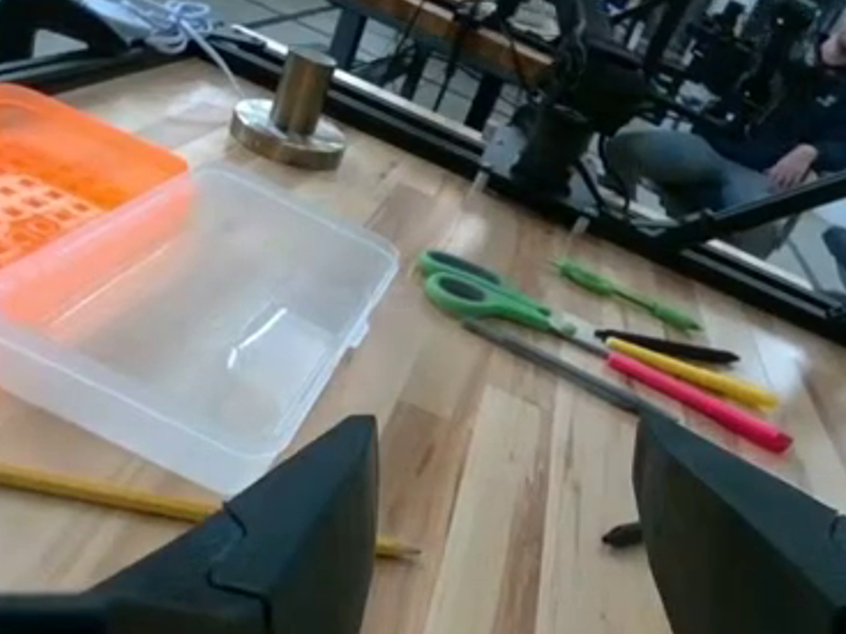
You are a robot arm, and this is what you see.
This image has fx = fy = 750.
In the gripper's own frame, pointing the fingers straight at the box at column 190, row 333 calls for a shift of 14.0 cm to the left and 7.4 cm down.
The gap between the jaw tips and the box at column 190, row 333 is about 29.6 cm.
